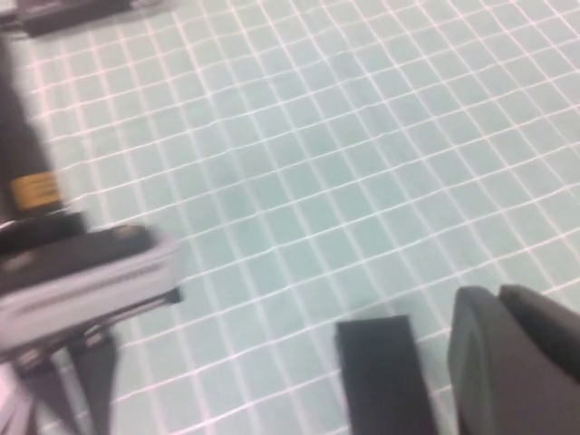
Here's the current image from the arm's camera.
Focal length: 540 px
From the viewpoint of this photo, the case at <381, 372> is 0.47 meters away.
From the viewpoint of this photo, the point at <248, 91> is 0.71 meters away.
From the viewpoint of this photo, the point at <401, 277> is 0.56 meters away.
From the viewpoint of this photo, the point at <198, 14> is 0.79 meters away.
From the viewpoint of this photo, the point at <197, 367> is 0.51 meters away.
From the viewpoint of this photo, the point at <496, 206> is 0.60 meters away.
Measured from the camera, the point at <119, 218> is 0.61 meters away.
From where the picture was taken, the point at <294, 355> is about 0.52 meters away.
